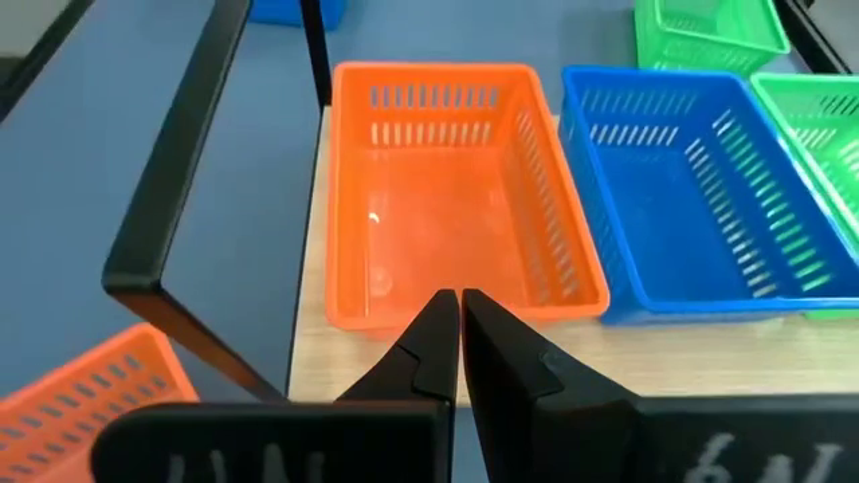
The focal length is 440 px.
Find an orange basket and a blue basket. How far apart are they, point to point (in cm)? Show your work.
Orange basket: at (458, 215), depth ≈ 26.1 cm
Blue basket: at (720, 242), depth ≈ 26.1 cm
Offset in the image plane ≈ 15.9 cm
Depth offset = 26.1 - 26.1 = 0.0 cm
Total distance = sqrt(offset in the image plane^2 + depth offset^2) = sqrt(15.9^2 + 0.0^2) = 15.9 cm
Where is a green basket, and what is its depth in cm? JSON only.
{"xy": [810, 101], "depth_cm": 27.8}
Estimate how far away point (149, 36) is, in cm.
39.4
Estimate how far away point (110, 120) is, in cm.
33.5
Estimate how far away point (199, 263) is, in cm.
27.7
